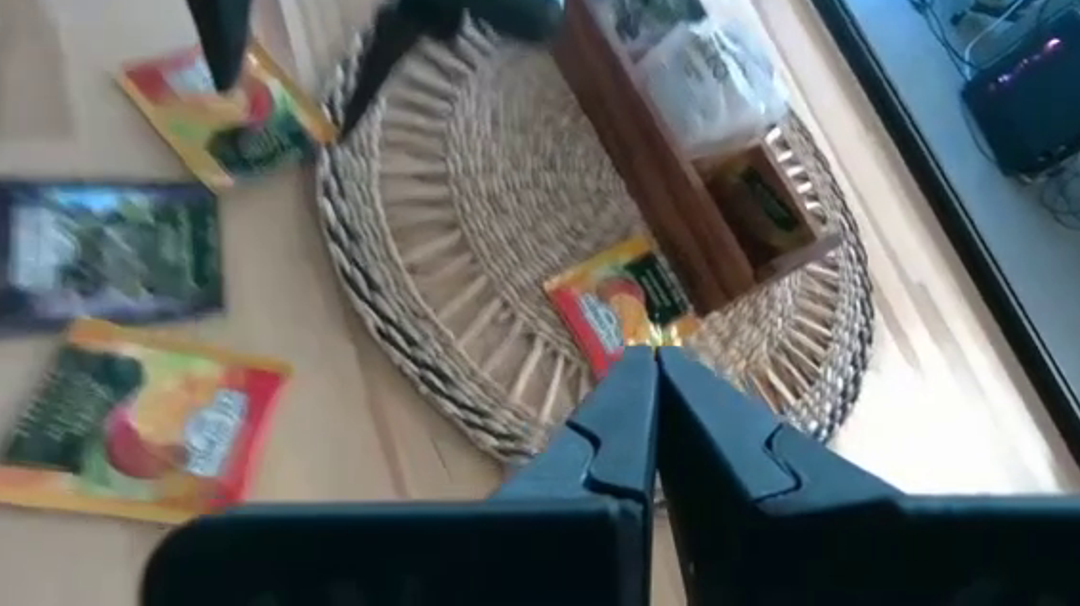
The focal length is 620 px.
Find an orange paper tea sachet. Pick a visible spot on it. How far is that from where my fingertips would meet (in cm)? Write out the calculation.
Where the fingertips would meet: pixel (665, 369), depth ≈ 10.9 cm
Orange paper tea sachet: pixel (140, 427), depth ≈ 22.6 cm
Forward = object depth − fingertip depth = 22.6 − 10.9 = 11.7 cm
Right of the fingertips ≈ -18.2 cm
Down from the fingertips ≈ 4.2 cm
Straight-line distance = √(forward² + right² + down²) = √(11.7² + (-18.2)² + 4.2²) = 22.0 cm
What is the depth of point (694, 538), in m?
0.079
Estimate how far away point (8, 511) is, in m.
0.202
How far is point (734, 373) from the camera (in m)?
0.363
